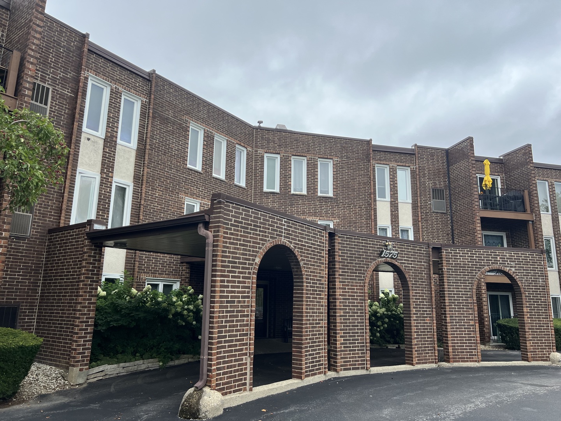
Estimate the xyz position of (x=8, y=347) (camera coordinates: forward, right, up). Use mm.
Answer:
(7578, -4822, -2433)

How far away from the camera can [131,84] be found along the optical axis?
47.2 feet

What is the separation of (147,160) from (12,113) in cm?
597

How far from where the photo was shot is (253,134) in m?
19.3

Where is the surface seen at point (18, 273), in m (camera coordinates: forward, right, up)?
(10.44, -6.38, -1.55)

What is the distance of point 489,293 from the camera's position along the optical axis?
2088 centimetres

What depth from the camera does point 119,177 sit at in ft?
44.3

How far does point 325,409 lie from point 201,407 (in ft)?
7.47

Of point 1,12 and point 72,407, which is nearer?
point 72,407

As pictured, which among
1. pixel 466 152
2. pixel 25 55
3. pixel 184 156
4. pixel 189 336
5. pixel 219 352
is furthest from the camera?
pixel 466 152

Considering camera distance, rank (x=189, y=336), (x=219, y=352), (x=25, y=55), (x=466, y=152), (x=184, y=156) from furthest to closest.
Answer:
(x=466, y=152)
(x=184, y=156)
(x=189, y=336)
(x=25, y=55)
(x=219, y=352)

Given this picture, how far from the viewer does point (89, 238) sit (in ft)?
32.6

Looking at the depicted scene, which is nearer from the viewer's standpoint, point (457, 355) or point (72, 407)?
point (72, 407)

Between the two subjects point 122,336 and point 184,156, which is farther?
point 184,156

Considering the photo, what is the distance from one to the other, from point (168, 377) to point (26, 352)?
137 inches

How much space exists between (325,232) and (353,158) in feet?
32.1

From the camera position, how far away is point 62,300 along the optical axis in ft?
33.2

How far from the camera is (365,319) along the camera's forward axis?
454 inches

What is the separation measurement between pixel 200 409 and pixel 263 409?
4.02 ft

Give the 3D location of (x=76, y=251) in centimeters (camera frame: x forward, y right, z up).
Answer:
(1018, -485, -97)

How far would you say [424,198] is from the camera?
20.9 m

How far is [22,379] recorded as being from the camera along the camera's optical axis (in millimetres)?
7941

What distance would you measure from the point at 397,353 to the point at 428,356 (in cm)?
306
